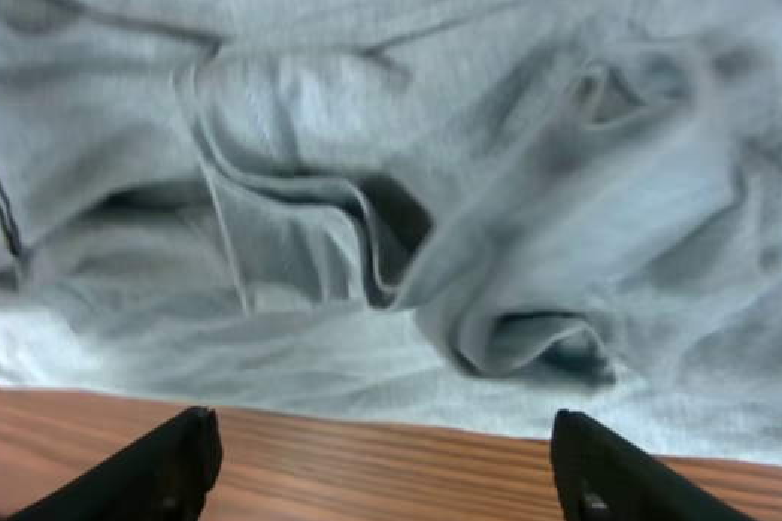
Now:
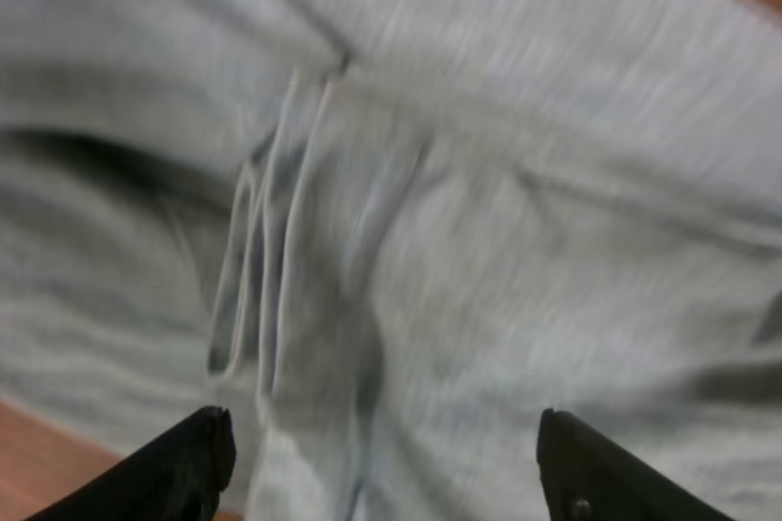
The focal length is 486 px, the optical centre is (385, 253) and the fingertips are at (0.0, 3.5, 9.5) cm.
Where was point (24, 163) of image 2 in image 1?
[95, 232]
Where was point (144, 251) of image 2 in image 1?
[181, 252]
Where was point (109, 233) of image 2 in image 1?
[159, 251]
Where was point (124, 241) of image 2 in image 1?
[168, 252]
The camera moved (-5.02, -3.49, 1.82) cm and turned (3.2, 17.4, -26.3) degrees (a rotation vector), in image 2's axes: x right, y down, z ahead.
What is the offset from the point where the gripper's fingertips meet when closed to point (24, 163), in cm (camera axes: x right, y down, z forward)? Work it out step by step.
Match in image 1: (95, 232)
Lens distortion: small
With the camera's turn undone = (95, 232) rotated by (-3.2, -17.4, 26.3) degrees = (-99, 58)
Shift in x = -99 − 24 = -123 px
Pixels from centre = -99 − 385 = -484 px
Depth = (focal length × move right − pixels from centre × move ahead) / shift = (486 × (-5.02) − (-484) × 1.82) / (-123) = (-2439.72 − (-880.88)) / (-123) = -1558.84 / (-123) = 12.7 cm
Right of the camera = (x − centre x) × depth / focal length = (24 − 385) × 12.7 / 486 = -9.4 cm
Down from the camera = (y − centre y) × depth / focal length = (163 − 253) × 12.7 / 486 = -2.4 cm
Offset = (right, down, depth) − fingertips = (-9.4, -2.4, 12.7) − (0.0, 3.5, 9.5) = (-9.4, -5.9, 3.2) cm
Is that point where the fingertips would close? no
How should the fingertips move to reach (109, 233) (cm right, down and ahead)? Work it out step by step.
Match in image 1: (159, 251)
Lens distortion: small
With the camera's turn undone = (159, 251) rotated by (-3.2, -17.4, 26.3) degrees = (-24, 120)
Shift in x = -24 − 109 = -133 px
Pixels from centre = -24 − 385 = -409 px
Depth = (focal length × move right − pixels from centre × move ahead) / shift = (486 × (-5.02) − (-409) × 1.82) / (-133) = (-2439.72 − (-744.38)) / (-133) = -1695.34 / (-133) = 12.7 cm
Right of the camera = (x − centre x) × depth / focal length = (109 − 385) × 12.7 / 486 = -7.2 cm
Down from the camera = (y − centre y) × depth / focal length = (233 − 253) × 12.7 / 486 = -0.5 cm
Offset = (right, down, depth) − fingertips = (-7.2, -0.5, 12.7) − (0.0, 3.5, 9.5) = (-7.2, -4.0, 3.2) cm
Is that point where the fingertips would close? no
